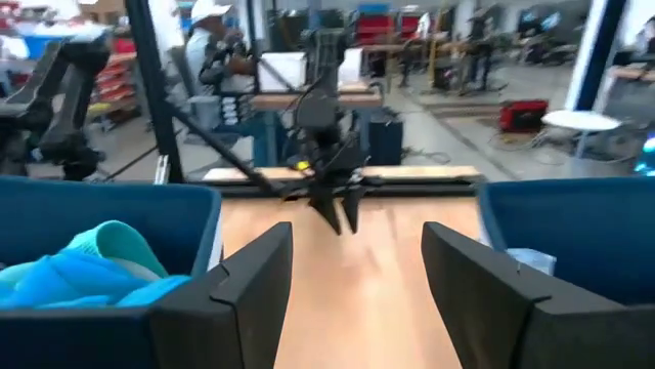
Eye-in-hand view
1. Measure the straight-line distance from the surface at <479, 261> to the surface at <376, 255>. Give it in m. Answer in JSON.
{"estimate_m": 0.547}
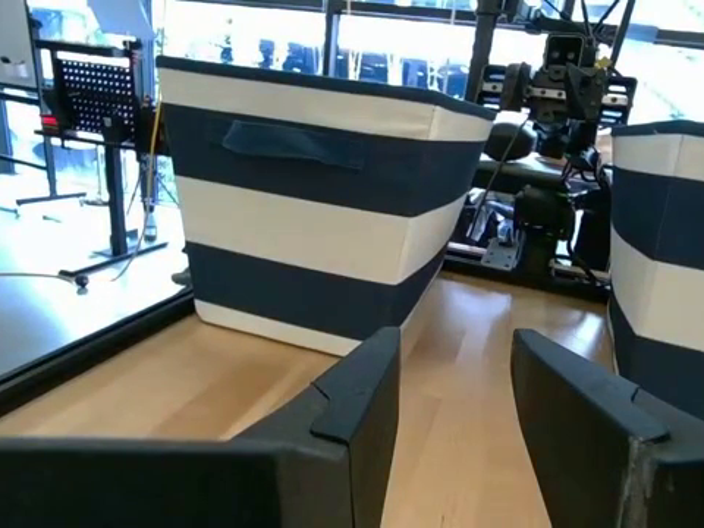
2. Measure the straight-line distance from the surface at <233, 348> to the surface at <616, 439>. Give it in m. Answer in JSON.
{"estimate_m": 0.457}
